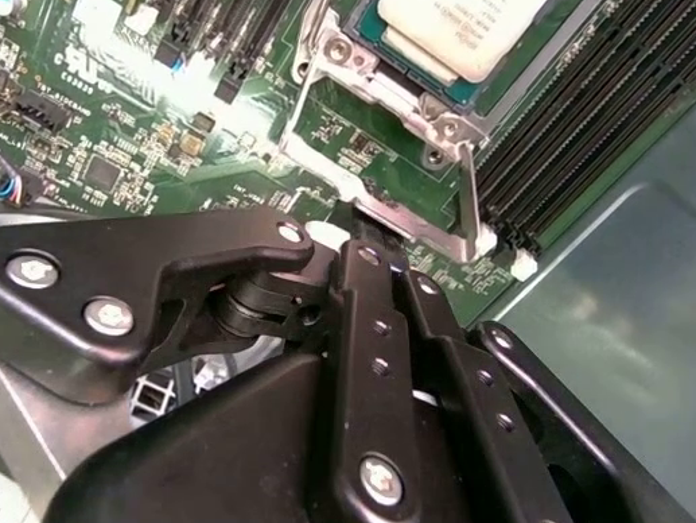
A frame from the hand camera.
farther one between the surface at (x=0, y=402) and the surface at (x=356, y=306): The surface at (x=356, y=306)
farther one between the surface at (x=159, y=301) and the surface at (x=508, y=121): The surface at (x=508, y=121)
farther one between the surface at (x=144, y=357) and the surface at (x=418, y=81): The surface at (x=418, y=81)
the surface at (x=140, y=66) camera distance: 17.6 centimetres
